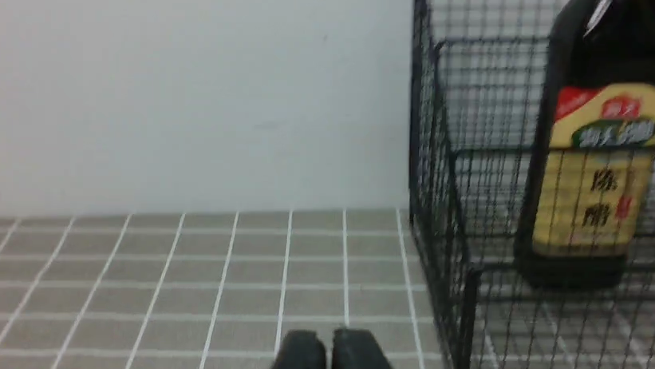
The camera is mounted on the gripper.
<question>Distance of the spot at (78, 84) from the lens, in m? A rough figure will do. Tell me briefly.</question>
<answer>From the viewpoint of this photo, the spot at (78, 84) is 0.57 m away.</answer>
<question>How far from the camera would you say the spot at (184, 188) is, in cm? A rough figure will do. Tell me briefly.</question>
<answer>The distance from the camera to the spot at (184, 188) is 63 cm.</answer>
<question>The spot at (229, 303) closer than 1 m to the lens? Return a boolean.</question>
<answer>true</answer>
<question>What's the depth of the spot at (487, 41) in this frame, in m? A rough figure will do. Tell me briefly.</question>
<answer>The distance between the lens and the spot at (487, 41) is 0.56 m.</answer>
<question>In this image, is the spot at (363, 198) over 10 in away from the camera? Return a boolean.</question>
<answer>true</answer>
